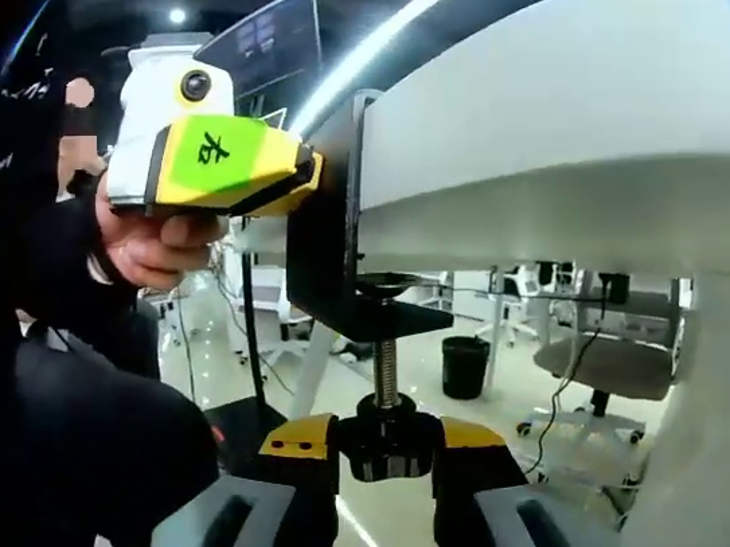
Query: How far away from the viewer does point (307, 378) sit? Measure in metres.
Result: 0.724 m
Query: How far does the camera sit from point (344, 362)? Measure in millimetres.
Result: 1900 mm
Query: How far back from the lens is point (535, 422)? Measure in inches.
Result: 37.9 in
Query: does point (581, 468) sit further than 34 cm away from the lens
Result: Yes
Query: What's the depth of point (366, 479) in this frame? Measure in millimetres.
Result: 80 mm
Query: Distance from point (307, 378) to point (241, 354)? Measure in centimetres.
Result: 143.3 cm
